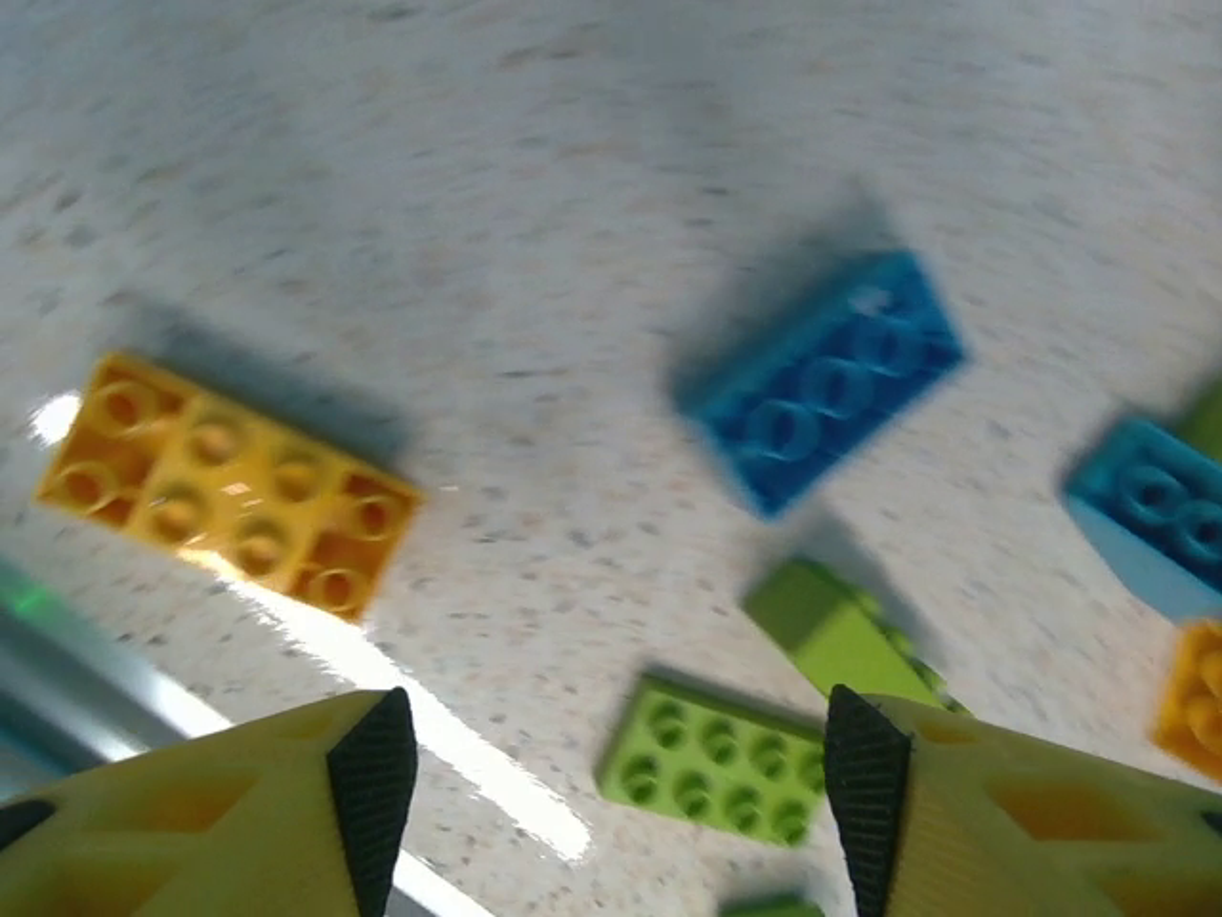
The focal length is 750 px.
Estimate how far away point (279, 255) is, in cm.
15.4
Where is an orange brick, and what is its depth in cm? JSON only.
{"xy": [226, 484], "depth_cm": 14.2}
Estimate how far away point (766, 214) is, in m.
0.179
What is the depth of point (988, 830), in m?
0.059
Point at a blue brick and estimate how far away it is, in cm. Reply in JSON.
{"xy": [825, 379], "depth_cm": 16.9}
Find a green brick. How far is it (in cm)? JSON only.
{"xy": [728, 757], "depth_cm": 19.3}
